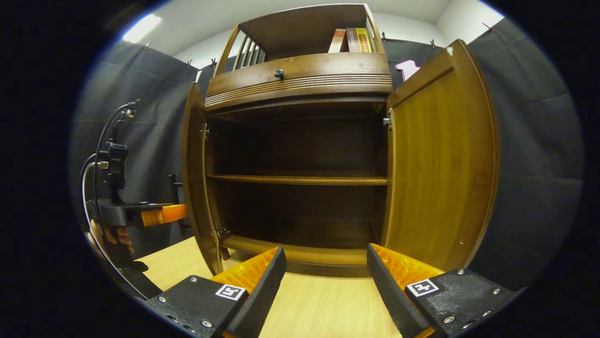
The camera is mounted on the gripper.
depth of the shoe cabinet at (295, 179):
0.46 m.
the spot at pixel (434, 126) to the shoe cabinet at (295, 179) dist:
0.35 m.
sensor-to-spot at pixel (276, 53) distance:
0.82 m.
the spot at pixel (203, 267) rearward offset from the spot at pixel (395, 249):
0.22 m.
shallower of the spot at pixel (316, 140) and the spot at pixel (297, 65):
The spot at pixel (297, 65).
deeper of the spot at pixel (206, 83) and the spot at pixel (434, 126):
The spot at pixel (206, 83).
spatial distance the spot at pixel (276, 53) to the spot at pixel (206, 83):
0.67 m.
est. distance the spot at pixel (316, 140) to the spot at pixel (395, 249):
0.61 m.
